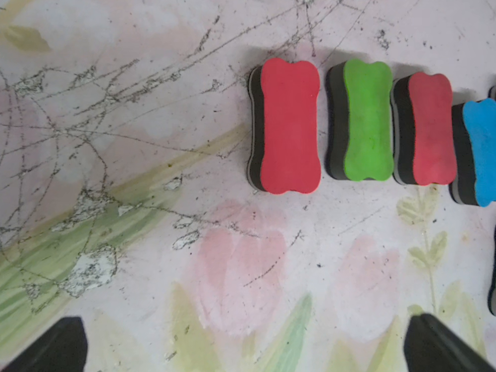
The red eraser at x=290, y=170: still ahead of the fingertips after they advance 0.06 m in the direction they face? Yes
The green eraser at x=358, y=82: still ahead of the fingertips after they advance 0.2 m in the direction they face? No
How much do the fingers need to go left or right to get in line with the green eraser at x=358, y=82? Looks like 0.069 m to the right.
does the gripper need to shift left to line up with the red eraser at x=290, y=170 No
